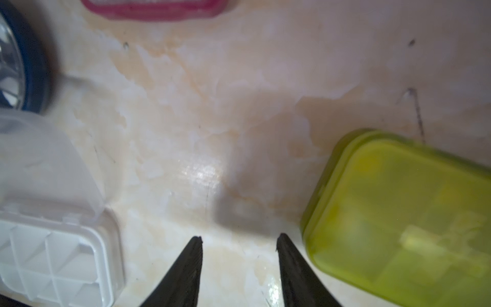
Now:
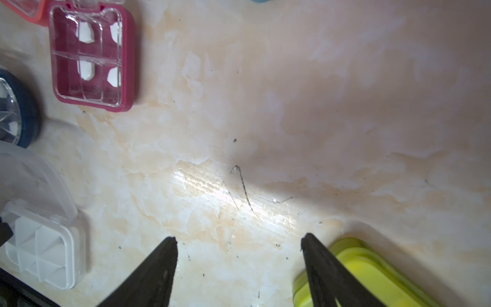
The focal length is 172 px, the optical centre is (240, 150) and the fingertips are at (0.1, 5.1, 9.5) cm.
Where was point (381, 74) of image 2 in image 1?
out of view
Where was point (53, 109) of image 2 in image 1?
[72, 54]
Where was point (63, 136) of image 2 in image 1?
[93, 94]
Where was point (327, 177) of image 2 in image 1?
out of view
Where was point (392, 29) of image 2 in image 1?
out of view
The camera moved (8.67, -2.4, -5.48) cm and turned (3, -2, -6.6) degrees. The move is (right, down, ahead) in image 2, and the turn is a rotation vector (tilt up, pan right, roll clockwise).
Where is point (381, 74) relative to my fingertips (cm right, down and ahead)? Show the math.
Match in image 1: out of view, so can't triangulate
Estimated depth: about 10.5 cm
Right of the camera: about 8.6 cm
Down from the camera: about -4.3 cm
Offset = (right, down, depth) - fingertips = (8.6, -4.3, 10.5) - (0.1, 5.1, 9.5) = (8.5, -9.4, 1.0) cm
Would closing now pinch that exact spot? no
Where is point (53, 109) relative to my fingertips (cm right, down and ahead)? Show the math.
Match in image 1: (72, 54)
Lens distortion: small
Without the rotation = (72, 54) rotated by (-3, 2, 6.6) degrees = (99, 51)
Shift in y = 51 - 109 = -58 px
Pixels from centre = 51 - 150 = -99 px
Depth = (focal length * move down - pixels from centre * move ahead) / shift = (172 * (-2.4) - (-99) * (-5.48)) / (-58) = (-412.8 - 542.52) / (-58) = -955.32 / (-58) = 16.5 cm
Right of the camera: about -18.0 cm
Down from the camera: about -3.6 cm
Offset = (right, down, depth) - fingertips = (-18.0, -3.6, 16.5) - (0.1, 5.1, 9.5) = (-18.1, -8.7, 7.0) cm
Would closing now pinch that exact spot? no
